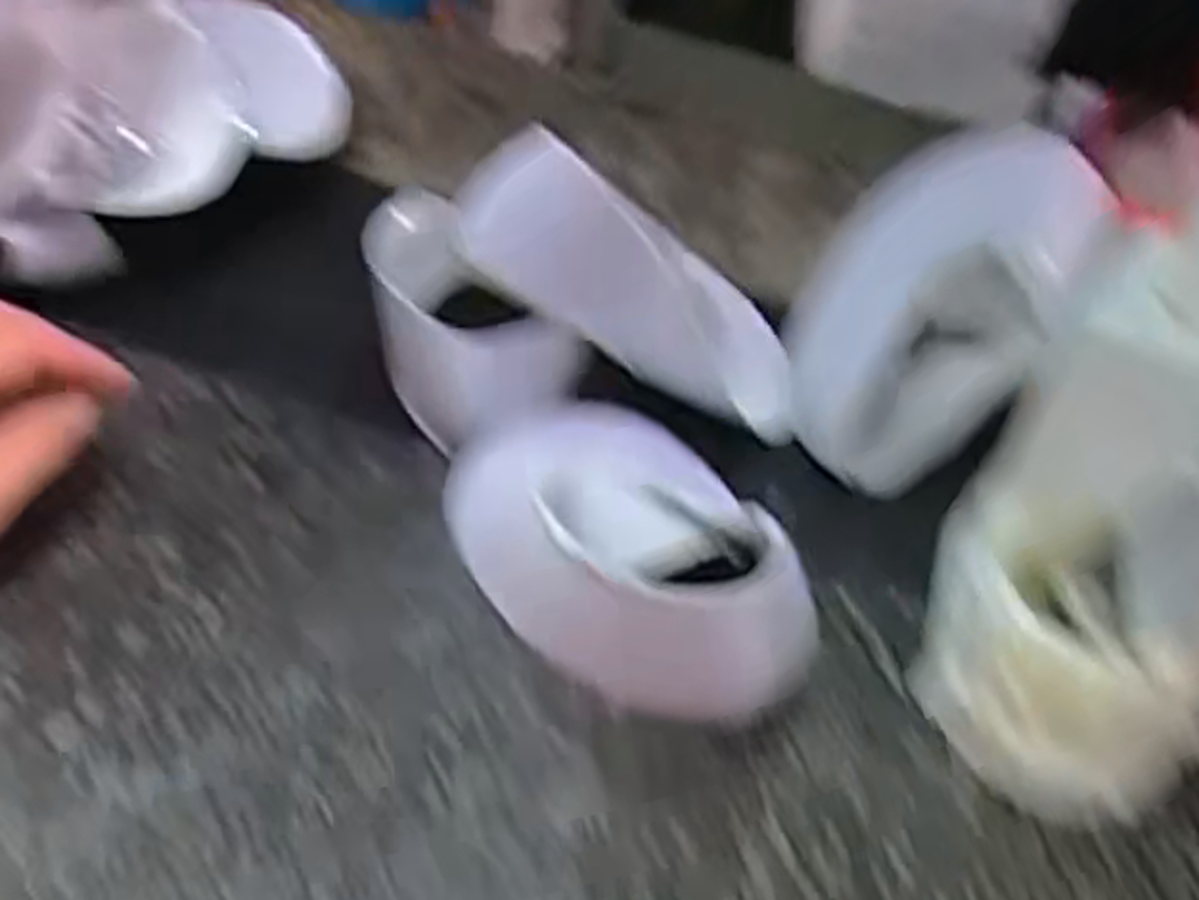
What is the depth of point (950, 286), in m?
0.48
